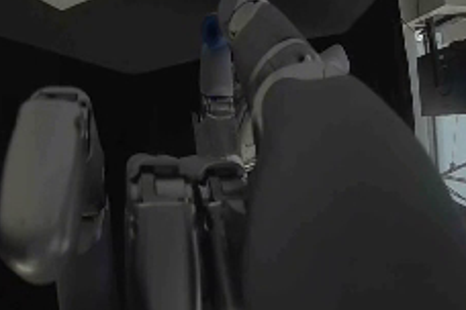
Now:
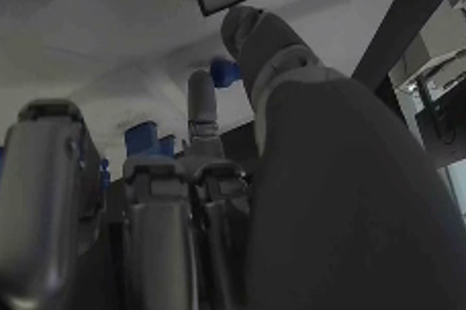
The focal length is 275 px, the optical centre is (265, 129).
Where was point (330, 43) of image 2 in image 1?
out of view
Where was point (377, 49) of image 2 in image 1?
out of view
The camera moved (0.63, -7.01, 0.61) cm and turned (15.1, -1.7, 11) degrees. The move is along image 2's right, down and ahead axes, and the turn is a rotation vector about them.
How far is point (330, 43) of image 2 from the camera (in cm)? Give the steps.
Same point in image 1: out of view, so can't triangulate
Depth by eye ≈ 19.9 cm
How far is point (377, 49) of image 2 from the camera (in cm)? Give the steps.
Same point in image 1: out of view, so can't triangulate
Depth by eye ≈ 26.9 cm
